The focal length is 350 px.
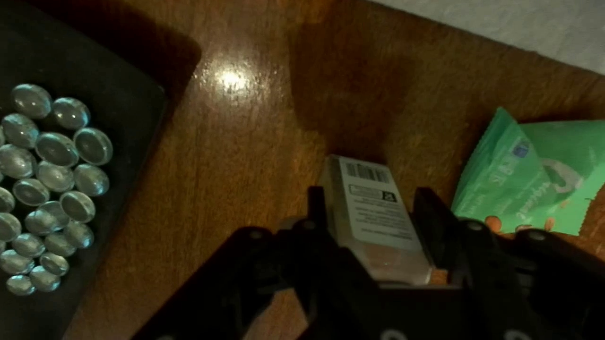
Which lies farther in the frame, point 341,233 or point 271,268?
point 341,233

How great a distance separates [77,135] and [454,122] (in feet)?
0.638

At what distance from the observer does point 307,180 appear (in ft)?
0.696

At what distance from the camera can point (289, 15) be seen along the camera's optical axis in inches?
6.51

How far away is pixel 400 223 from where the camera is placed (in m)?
0.153

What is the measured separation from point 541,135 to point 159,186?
0.218 meters

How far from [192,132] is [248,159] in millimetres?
35

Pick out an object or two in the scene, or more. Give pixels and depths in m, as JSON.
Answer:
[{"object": "tabletop", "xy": [227, 184], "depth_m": 0.215}]

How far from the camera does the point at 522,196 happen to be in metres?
0.184

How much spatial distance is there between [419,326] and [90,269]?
209mm

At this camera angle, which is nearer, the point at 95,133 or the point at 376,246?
the point at 376,246

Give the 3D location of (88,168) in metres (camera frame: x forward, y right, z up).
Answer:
(0.180, -0.113, 0.002)

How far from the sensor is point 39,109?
164 millimetres

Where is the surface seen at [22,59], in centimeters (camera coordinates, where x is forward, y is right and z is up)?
(15.1, -12.3, 4.9)

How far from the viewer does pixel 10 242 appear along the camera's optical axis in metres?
0.203

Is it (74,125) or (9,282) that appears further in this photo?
(9,282)

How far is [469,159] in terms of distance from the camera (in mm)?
198

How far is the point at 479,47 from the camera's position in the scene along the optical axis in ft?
0.563
